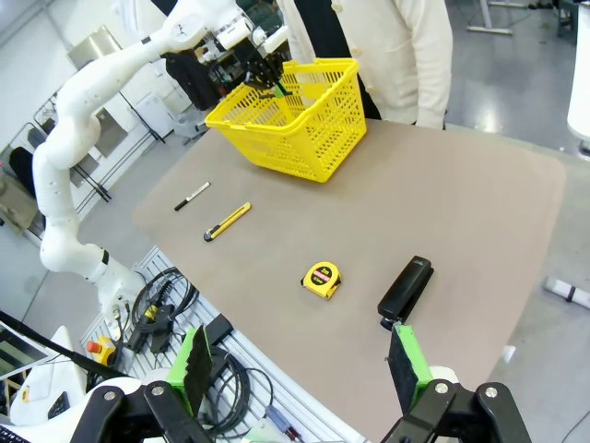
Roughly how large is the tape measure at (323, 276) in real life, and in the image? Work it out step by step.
Real size ≈ 5.8 cm
Edge pixels: (314, 292), (332, 264)
Apparent size = √((332 − 314)² + (292 − 264)²) = 33 px
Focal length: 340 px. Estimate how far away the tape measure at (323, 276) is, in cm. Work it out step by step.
Distance = focal length × real size ÷ apparent size = 340 × 5.8 ÷ 33 = 59.8 cm
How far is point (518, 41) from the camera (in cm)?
220.8
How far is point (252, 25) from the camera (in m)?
0.638
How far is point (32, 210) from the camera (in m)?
3.170
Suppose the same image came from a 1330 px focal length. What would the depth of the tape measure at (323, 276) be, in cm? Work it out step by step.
Distance = focal length × real size ÷ apparent size = 1330 × 5.8 ÷ 33 = 233.8 cm
